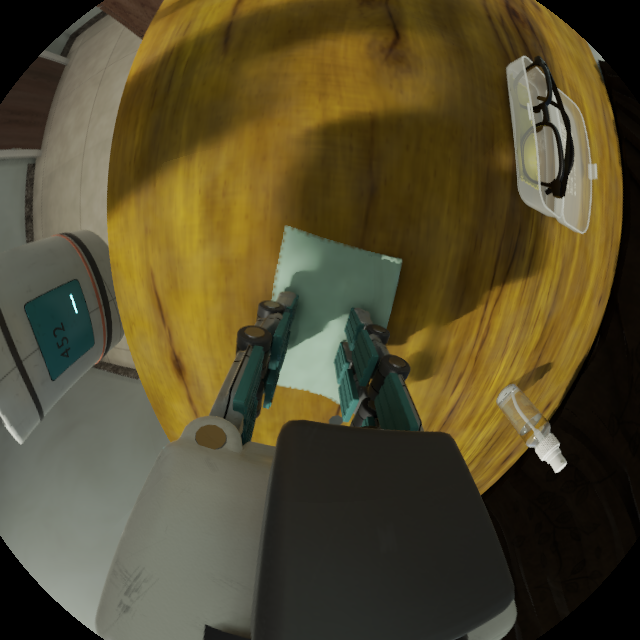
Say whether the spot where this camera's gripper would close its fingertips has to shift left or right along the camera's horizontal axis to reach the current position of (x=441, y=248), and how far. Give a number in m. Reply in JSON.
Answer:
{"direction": "right", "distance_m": 0.089}

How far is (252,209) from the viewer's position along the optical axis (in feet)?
0.436

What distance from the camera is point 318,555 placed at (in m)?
0.014

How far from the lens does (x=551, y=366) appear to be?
0.669 feet

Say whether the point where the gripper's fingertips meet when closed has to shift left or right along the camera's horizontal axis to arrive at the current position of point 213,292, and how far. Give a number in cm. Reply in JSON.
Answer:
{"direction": "left", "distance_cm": 7.5}

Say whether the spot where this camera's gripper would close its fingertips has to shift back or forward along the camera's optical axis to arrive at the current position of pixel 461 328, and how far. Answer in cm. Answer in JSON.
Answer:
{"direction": "forward", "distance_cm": 2.4}

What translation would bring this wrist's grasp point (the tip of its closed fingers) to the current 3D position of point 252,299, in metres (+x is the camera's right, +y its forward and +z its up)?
(-0.045, 0.009, 0.030)

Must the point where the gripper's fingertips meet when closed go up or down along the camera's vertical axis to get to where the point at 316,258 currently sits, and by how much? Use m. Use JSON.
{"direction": "up", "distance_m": 0.056}

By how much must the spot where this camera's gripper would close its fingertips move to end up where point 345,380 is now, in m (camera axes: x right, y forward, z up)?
(0.017, -0.014, -0.020)

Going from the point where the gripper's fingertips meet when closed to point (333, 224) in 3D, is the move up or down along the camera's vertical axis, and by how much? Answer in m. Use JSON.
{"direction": "up", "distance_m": 0.076}

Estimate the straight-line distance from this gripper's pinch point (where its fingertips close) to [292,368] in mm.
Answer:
45

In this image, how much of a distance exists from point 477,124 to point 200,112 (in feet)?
0.663

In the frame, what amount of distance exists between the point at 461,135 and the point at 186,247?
216 millimetres

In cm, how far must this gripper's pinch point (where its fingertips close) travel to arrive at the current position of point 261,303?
4.6

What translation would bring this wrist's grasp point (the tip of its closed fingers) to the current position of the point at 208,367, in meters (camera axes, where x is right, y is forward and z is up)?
(-0.094, 0.033, -0.025)

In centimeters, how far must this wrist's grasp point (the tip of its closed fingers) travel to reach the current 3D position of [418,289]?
8.3

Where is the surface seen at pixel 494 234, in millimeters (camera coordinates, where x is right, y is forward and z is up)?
(138, 139, 68)

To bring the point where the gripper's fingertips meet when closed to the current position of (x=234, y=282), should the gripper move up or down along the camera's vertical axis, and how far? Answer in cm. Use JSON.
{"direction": "up", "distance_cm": 4.2}

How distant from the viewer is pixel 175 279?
5.89 inches

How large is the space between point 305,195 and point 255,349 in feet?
0.331
